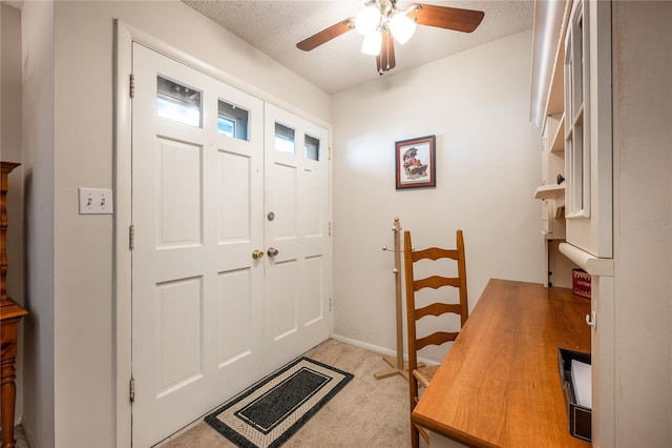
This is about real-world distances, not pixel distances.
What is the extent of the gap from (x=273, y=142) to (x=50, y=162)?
1.29 metres

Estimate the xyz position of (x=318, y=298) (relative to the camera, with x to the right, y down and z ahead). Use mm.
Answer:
(-166, 709, 2693)

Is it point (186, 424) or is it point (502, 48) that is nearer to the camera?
point (186, 424)

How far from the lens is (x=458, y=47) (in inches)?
83.3

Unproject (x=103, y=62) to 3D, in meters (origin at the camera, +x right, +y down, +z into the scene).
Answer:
(-1.11, -0.77, 1.34)

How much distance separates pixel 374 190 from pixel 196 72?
1619mm

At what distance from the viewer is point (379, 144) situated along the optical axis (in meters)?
2.57

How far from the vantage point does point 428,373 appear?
4.62 feet

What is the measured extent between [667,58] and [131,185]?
1.84m

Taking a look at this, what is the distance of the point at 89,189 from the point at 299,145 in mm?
1531

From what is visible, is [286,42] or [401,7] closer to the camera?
[401,7]

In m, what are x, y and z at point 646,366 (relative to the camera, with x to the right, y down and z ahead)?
(0.50, 0.23, 0.45)

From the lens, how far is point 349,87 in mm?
2727

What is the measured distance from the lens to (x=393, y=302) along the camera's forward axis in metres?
2.52

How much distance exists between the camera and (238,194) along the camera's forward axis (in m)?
1.96

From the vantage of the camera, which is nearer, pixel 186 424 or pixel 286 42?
pixel 186 424

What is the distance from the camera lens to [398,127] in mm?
2465

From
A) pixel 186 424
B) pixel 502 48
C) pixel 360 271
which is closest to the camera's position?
pixel 186 424

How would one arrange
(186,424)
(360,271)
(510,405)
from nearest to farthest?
(510,405) → (186,424) → (360,271)

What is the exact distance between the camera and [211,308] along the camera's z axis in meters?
1.78

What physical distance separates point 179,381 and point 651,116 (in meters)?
2.12

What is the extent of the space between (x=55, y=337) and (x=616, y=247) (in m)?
1.89

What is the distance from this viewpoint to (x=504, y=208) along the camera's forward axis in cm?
203
